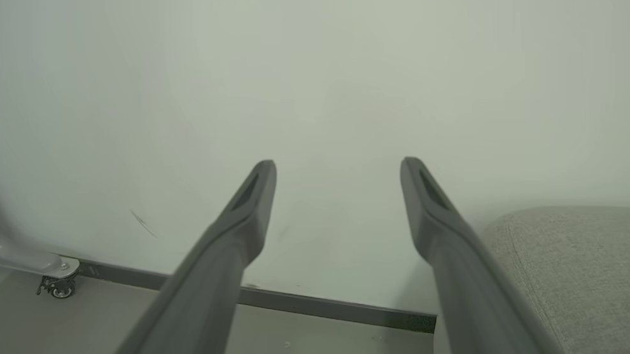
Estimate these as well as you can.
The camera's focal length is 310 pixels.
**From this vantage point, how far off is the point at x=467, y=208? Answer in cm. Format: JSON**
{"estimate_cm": 43.1}

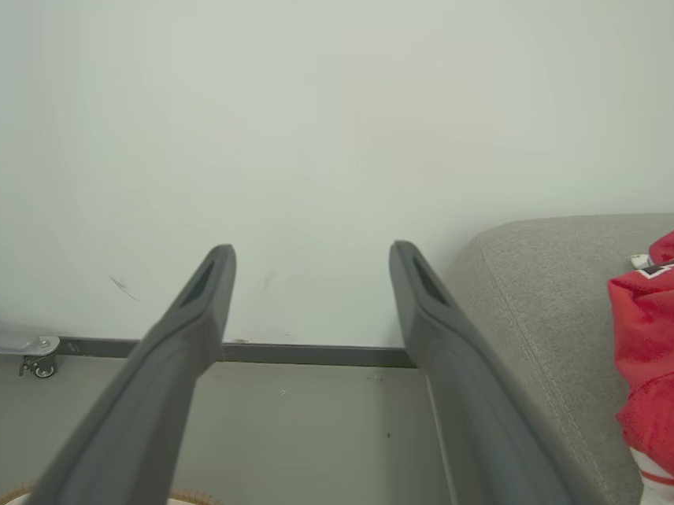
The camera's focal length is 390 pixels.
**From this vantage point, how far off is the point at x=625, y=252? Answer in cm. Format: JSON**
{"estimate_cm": 38.2}

